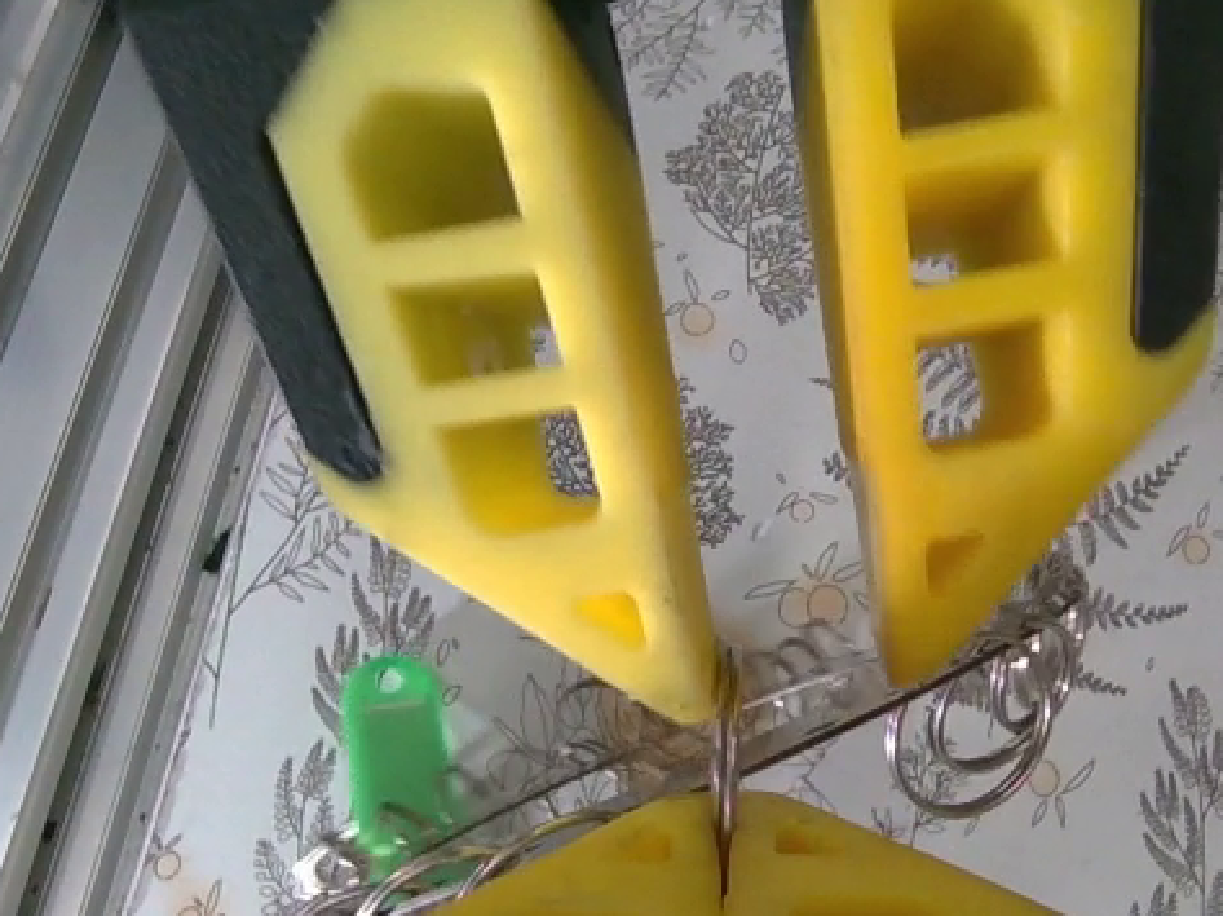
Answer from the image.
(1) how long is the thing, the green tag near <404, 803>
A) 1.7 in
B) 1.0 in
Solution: A)
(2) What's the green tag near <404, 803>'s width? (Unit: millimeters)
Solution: 22 mm
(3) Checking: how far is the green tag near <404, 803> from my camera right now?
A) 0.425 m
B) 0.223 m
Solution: B)
